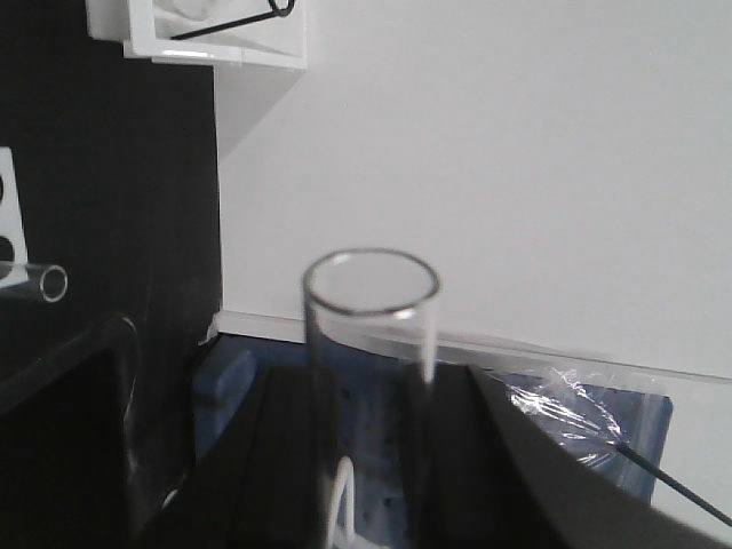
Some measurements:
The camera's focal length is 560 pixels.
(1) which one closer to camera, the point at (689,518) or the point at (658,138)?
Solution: The point at (658,138) is nearer.
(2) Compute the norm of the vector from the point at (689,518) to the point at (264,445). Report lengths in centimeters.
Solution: My estimate is 79.9 cm.
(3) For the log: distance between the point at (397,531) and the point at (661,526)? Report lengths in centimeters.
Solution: ~70.0 cm
